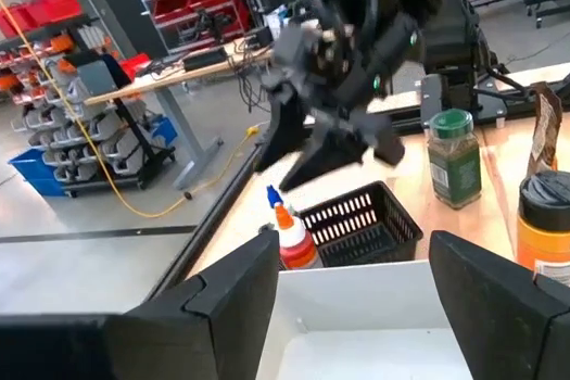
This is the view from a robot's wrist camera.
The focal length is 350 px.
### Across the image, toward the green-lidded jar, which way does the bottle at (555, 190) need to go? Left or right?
Left.

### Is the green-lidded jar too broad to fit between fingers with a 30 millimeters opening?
Yes.

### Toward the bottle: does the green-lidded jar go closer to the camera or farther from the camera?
Closer.

